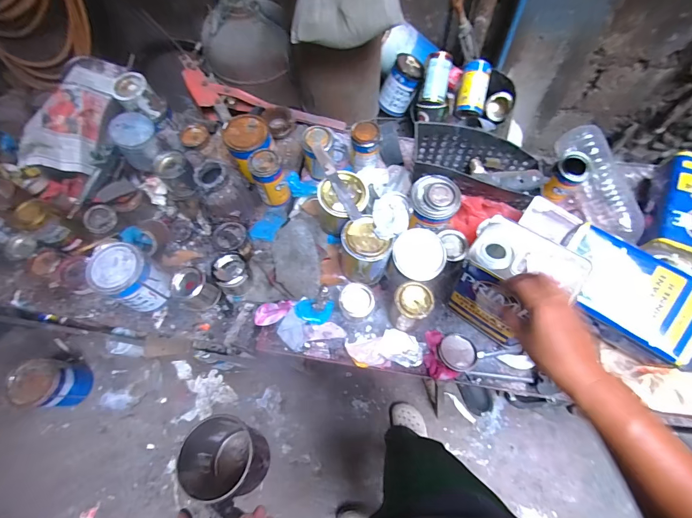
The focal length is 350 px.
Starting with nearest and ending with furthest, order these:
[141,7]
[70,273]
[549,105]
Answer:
1. [70,273]
2. [141,7]
3. [549,105]

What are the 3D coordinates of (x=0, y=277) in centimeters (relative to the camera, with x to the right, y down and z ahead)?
(-75.2, 4.1, 75.5)

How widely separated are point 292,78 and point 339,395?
1077 mm

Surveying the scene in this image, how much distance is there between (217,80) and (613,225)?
104.1 centimetres

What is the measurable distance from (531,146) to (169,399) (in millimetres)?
1699

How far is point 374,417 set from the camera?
126.1 centimetres

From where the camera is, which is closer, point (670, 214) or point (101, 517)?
point (670, 214)

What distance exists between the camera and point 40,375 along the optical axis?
3.726 ft

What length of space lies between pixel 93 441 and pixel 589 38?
207.3cm

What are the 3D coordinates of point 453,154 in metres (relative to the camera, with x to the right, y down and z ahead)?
(0.257, -0.249, 0.828)

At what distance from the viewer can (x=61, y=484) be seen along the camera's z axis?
1159 mm

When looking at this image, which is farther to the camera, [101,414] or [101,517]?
[101,414]

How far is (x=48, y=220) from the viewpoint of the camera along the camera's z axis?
2.287ft

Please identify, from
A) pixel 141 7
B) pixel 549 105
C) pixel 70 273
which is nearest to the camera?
pixel 70 273

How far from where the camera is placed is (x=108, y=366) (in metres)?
1.36

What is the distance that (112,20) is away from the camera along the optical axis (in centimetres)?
105.6

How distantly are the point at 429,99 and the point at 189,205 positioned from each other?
68.8 cm

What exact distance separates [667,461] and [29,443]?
5.654 ft

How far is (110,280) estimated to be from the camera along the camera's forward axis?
2.073 feet

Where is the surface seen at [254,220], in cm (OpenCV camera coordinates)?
(-21.0, -8.8, 79.8)

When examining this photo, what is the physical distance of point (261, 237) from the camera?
78.9 centimetres

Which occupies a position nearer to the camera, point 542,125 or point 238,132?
point 238,132

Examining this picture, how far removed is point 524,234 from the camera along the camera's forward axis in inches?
22.30
